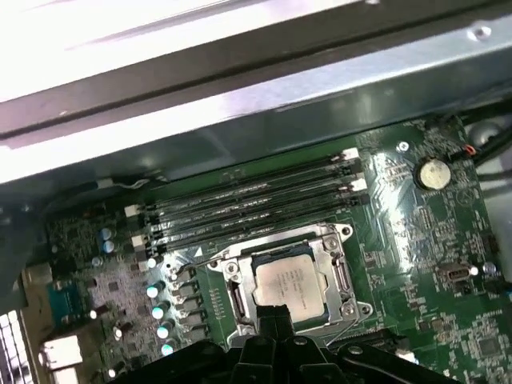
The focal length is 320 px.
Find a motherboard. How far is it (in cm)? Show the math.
Pixel: (362, 231)
Endpoints: (52, 256), (499, 250)
Span in the image = sqrt((499 - 52)**2 + (256 - 250)**2) = 447 px
Actual span ~ 30.2 cm
Depth = focal length * actual span / span in the image = 320 * 30.2 / 447 = 21.6 cm
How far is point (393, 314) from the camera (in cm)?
21.6
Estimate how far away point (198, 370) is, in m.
0.100
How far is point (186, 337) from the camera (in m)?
0.222
